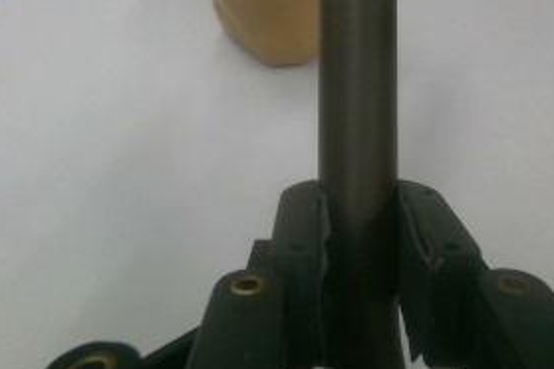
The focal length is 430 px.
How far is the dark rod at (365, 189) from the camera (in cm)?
9.1
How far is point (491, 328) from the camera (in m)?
0.06
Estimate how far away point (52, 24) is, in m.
0.26
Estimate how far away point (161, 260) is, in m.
0.19
